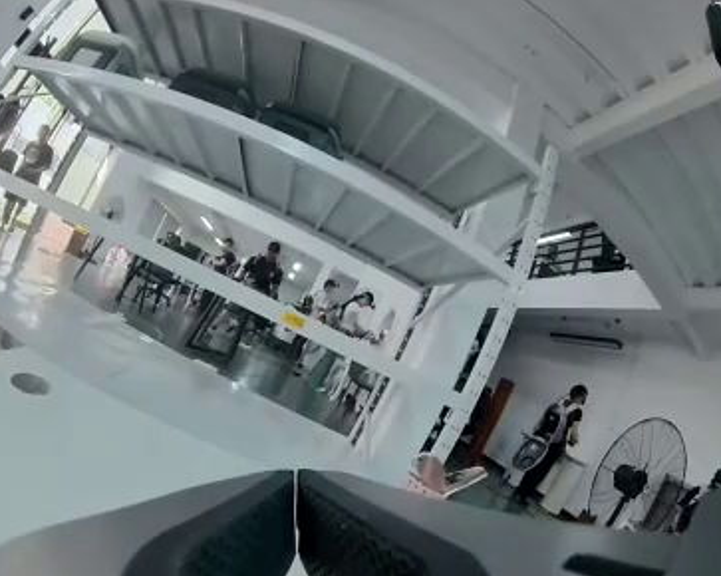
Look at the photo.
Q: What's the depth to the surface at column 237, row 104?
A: 93.7 centimeters.
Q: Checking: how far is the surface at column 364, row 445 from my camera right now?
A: 132.2 centimeters.
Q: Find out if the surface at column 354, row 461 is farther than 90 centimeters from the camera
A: Yes.
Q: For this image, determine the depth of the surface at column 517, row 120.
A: 172.8 centimeters.
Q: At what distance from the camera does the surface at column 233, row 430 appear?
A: 84.4 centimeters.
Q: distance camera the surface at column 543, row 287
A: 442.9 centimeters.
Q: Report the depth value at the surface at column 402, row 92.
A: 103.4 centimeters.
